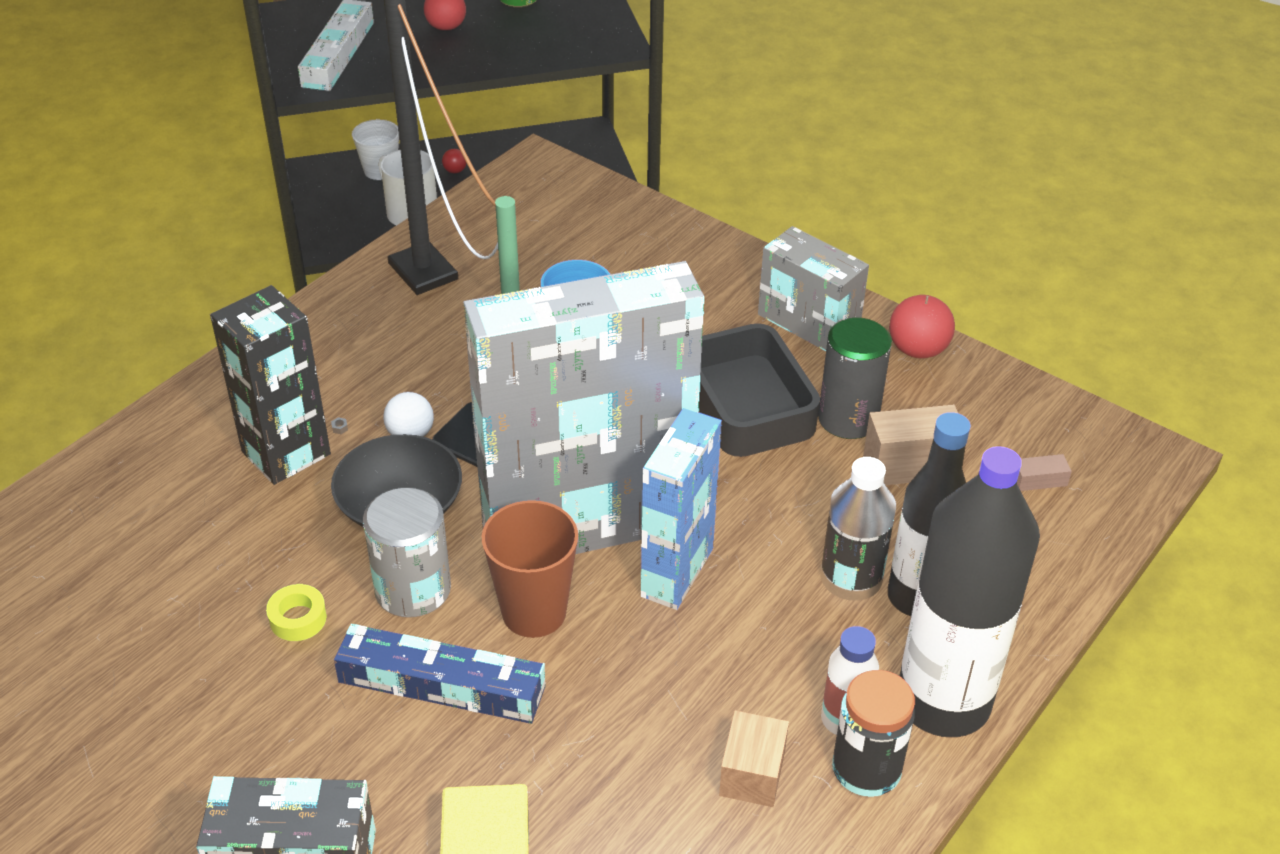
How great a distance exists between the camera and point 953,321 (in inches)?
69.72

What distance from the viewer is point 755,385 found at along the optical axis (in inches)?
69.23

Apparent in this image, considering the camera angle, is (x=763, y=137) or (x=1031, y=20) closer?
(x=763, y=137)

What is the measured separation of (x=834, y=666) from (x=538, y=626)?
28.8 centimetres

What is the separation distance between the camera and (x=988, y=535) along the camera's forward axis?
4.133 feet

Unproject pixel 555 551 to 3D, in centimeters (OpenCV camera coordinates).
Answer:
(-8.0, 11.8, 150.7)

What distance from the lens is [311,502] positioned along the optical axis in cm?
162.8

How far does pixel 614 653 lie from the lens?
1.493 m

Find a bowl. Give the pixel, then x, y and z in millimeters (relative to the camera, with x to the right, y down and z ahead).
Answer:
(394, 470), at (-256, 45, 1649)

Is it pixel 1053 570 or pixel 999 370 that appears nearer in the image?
pixel 1053 570

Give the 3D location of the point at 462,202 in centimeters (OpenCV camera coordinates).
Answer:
(-22.4, -28.4, 200.2)

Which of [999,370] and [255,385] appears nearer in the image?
[255,385]

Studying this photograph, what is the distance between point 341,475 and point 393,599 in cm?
17.6

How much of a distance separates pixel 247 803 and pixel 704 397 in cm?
66.2

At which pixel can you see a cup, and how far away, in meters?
(531, 548), 1.514 meters

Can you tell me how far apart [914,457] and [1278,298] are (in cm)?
176.1

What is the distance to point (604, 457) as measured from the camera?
149.7 centimetres

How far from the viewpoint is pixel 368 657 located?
1.441 metres

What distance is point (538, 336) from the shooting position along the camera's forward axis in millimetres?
1370
